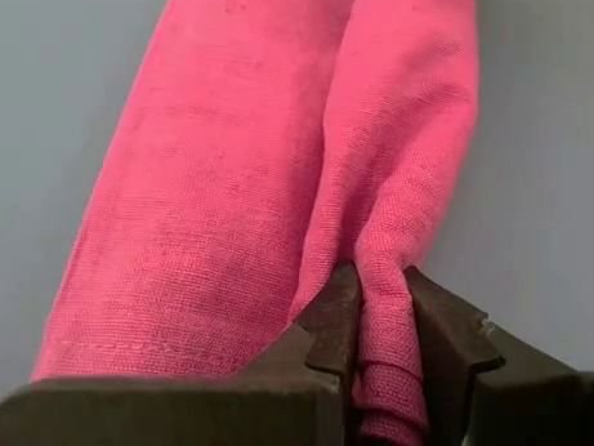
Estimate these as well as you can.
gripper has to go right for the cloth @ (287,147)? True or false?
False.
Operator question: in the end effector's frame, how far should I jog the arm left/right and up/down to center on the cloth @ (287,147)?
Left 1.0 in, up 1.2 in.
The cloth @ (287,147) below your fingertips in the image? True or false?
False.
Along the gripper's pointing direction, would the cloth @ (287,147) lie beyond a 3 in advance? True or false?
False.
